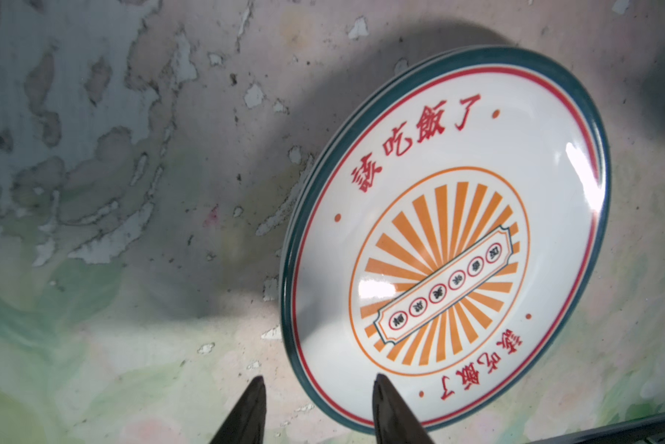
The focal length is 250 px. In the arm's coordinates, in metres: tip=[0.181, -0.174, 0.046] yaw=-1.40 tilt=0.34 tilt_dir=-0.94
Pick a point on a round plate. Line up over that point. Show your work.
Round plate: pixel (446, 228)
Where the gripper would land: (310, 351)
Offset right in the picture ≈ 0.073 m
Offset up in the picture ≈ 0.042 m
Picture right, in the arm's axes = (cos(yaw), sin(yaw)) = (cos(-1.40), sin(-1.40)) = (0.170, -0.985)
Picture up, in the arm's axes = (-sin(yaw), cos(yaw)) = (0.985, 0.170)
Move = offset right × picture right + offset up × picture up = 0.073 × (0.170, -0.985) + 0.042 × (0.985, 0.170) = (0.054, -0.065) m
Goal = tip + move = (0.181, -0.174) + (0.054, -0.065) = (0.235, -0.239) m
Length of the move = √(0.054² + (-0.065)²) = 0.085 m
Already lined up (within 0.02 m)? 0.085 ≥ 0.02, so no
